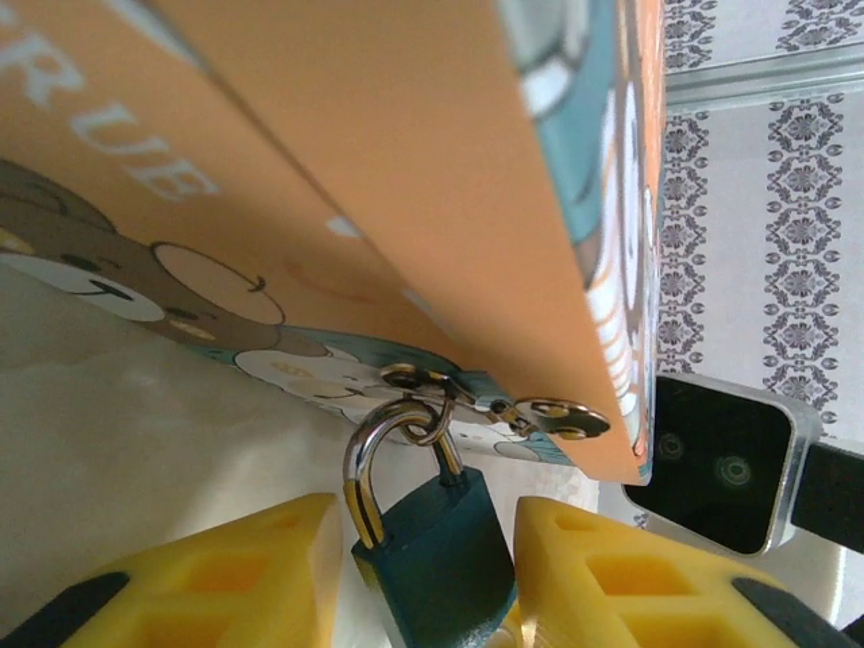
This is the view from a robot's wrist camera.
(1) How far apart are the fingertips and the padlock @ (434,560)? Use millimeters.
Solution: 9 mm
